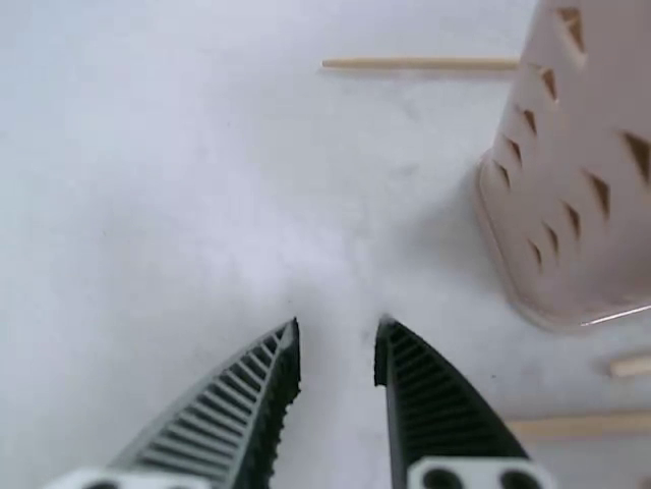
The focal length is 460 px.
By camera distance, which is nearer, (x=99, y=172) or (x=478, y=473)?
(x=478, y=473)

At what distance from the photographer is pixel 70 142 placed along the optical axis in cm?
21.3

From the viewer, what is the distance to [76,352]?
18.8 cm

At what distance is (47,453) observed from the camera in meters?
0.179

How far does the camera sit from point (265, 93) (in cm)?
20.5

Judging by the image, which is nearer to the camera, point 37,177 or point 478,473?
point 478,473

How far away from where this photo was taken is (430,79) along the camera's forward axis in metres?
0.197

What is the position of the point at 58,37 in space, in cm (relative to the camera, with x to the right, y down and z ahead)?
(-12.7, -10.0, 23.0)

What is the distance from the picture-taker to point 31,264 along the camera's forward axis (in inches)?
7.89

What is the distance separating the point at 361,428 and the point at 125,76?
185mm

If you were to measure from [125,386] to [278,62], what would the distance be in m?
0.151

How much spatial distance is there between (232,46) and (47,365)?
0.519 feet

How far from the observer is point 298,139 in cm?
19.8

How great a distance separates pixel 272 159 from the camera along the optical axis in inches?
7.75

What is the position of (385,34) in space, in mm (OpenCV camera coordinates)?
(31, -90, 205)

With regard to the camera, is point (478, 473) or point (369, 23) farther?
point (369, 23)

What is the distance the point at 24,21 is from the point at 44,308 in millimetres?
149
